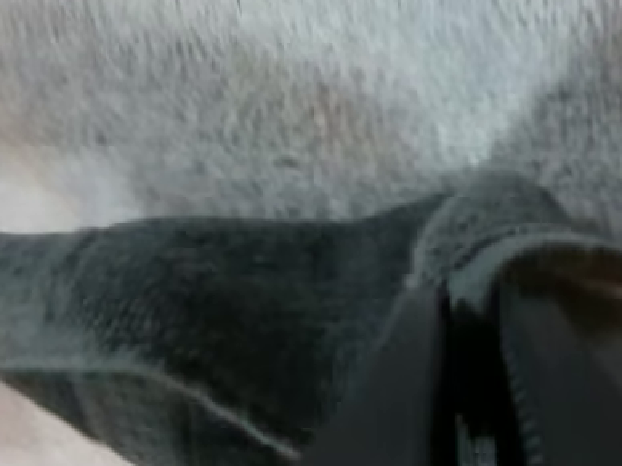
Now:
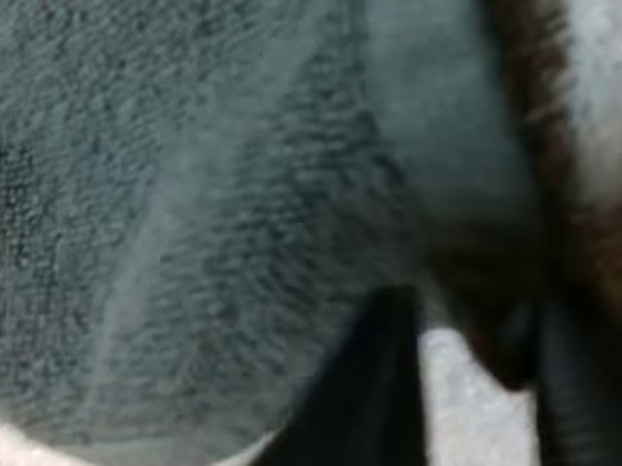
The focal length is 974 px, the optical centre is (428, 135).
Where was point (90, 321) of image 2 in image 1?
out of view
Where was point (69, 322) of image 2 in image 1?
out of view
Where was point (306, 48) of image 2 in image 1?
out of view
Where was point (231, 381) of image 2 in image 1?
out of view
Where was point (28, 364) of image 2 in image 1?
out of view
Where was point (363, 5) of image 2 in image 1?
out of view
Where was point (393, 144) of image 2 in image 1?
out of view
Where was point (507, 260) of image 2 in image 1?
out of view
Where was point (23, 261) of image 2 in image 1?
out of view
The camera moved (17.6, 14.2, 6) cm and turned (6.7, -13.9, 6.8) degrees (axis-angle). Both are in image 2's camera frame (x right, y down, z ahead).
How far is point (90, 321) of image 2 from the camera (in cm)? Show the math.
Same point in image 1: out of view, so can't triangulate
Depth by eye ≈ 17.3 cm
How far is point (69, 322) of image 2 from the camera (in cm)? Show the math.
Same point in image 1: out of view, so can't triangulate
Depth by eye ≈ 17.9 cm
